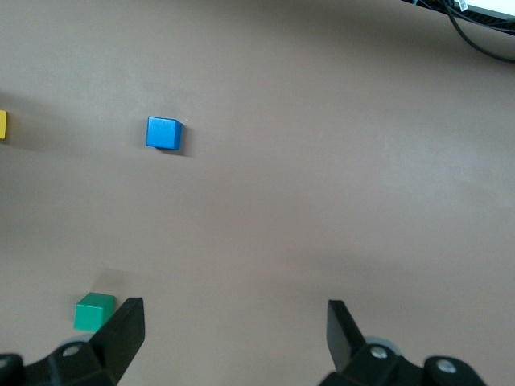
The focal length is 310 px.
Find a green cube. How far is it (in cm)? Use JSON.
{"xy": [95, 307], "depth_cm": 55.3}
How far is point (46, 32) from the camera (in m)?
0.545
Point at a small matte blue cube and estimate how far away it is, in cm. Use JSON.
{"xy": [163, 130], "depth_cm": 52.6}
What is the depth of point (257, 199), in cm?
59.6
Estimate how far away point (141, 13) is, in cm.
54.9
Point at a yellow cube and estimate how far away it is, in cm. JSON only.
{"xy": [2, 112], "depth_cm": 54.9}
